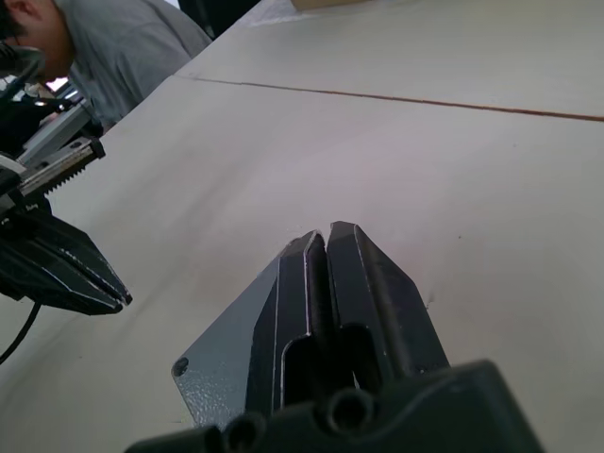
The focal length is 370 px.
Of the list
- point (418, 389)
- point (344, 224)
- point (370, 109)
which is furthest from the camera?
point (370, 109)

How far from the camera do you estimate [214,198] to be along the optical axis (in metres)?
0.308

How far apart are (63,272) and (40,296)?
0.046 feet

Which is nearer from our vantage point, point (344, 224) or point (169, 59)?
point (344, 224)

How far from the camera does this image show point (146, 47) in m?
0.834

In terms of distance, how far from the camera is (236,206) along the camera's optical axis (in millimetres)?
285

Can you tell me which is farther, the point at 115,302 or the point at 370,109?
the point at 370,109

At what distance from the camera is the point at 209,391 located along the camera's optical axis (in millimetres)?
99

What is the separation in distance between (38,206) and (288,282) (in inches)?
6.36

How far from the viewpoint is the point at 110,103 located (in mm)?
1012

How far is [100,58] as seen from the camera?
92.1cm

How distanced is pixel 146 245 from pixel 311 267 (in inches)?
10.37

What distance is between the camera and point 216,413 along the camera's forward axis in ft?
0.290

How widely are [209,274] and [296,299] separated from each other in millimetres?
190

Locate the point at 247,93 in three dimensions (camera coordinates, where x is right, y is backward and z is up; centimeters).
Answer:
(-6.3, -41.7, 14.3)

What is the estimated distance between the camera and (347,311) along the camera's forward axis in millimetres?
66

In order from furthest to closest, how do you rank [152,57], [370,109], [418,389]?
[152,57]
[370,109]
[418,389]

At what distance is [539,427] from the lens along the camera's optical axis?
0.411 feet

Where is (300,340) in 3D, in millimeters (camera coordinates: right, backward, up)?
(-1, -65, -21)

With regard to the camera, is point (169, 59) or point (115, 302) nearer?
point (115, 302)

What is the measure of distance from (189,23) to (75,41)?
297 mm

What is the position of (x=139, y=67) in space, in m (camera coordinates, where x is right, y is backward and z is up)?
(-0.376, -0.845, 0.352)
